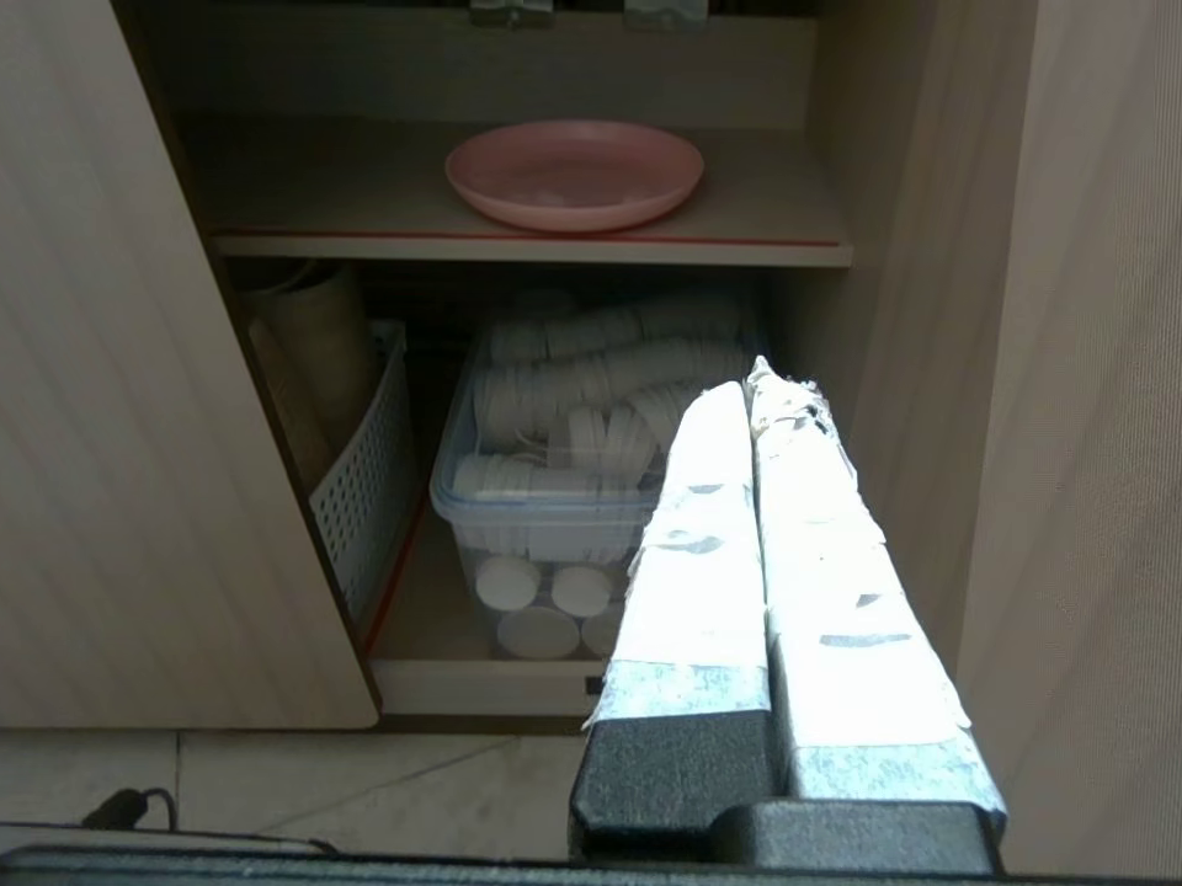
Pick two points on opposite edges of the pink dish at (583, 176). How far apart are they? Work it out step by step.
True size ≈ 19.4 cm
Edges: (447, 176), (701, 176)
Apparent size = 701 - 447 = 254 px
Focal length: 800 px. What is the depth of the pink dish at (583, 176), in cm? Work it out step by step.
Distance = focal length × true size / apparent size = 800 × 19.4 / 254 = 61.1 cm
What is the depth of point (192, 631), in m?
0.67
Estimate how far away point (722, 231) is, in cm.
58.7
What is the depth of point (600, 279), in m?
0.94
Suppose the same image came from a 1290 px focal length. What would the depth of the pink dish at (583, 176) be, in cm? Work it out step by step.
Distance = focal length × true size / apparent size = 1290 × 19.4 / 254 = 98.5 cm
